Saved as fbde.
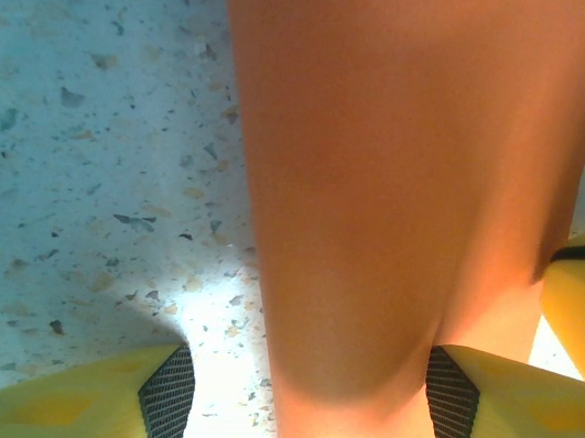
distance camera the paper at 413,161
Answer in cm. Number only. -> 8.0
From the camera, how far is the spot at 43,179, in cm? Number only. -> 6.7
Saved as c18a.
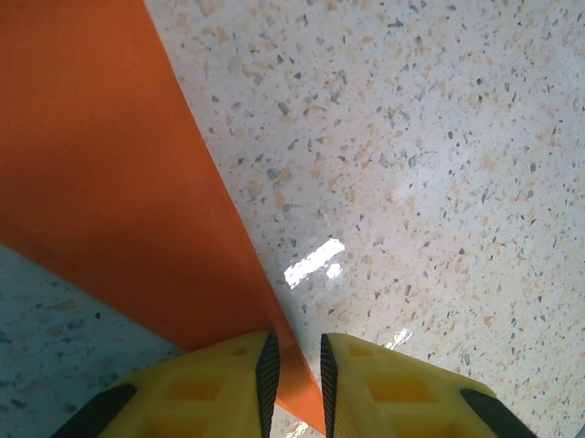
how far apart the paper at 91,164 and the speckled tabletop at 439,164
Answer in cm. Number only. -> 9.6
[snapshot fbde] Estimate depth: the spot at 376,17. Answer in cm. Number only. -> 6.6
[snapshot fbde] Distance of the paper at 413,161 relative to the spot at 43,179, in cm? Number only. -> 6.3
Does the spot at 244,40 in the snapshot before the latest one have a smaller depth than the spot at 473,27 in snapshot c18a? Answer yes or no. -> yes
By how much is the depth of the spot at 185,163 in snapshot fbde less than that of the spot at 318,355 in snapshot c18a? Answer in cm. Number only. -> 2.9
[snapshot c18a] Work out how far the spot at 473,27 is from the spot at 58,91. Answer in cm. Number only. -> 11.6
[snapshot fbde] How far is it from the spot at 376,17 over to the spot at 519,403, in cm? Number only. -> 6.3
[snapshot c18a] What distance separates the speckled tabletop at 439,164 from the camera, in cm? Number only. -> 11.2
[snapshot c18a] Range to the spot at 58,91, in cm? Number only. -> 6.4
